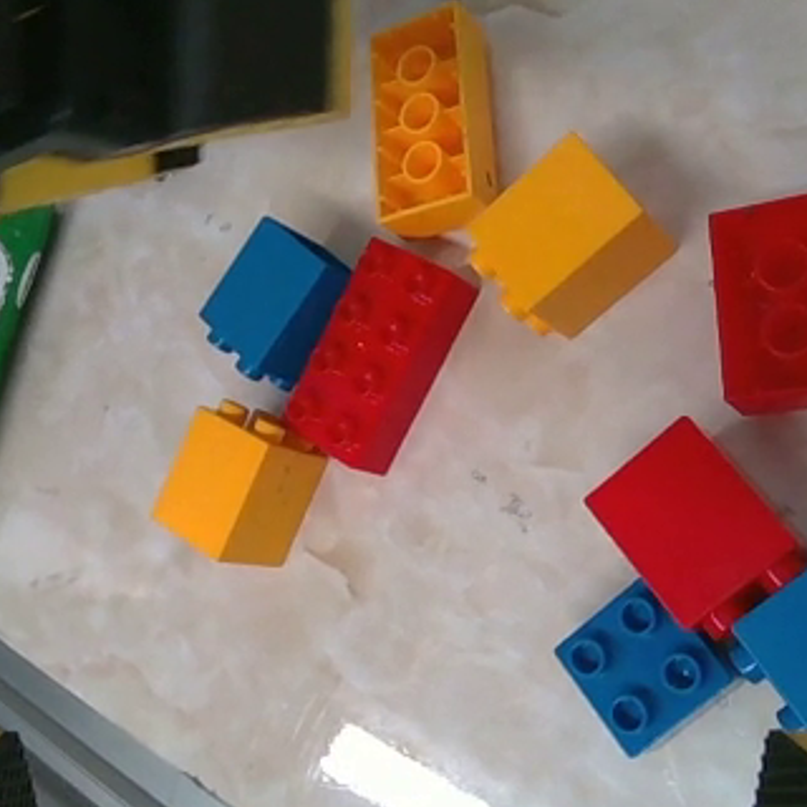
Locate a red brick and estimate the distance from the camera (cm). Not visible? Then just say 'null'. Answer: <692, 520>, 22.2 centimeters
Give the pixel coordinates of the metal rail. Not visible? Then just say 'null'. Answer: <89, 800>
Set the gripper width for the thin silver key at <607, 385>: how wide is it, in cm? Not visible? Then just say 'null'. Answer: null
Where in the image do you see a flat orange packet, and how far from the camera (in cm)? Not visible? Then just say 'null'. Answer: null
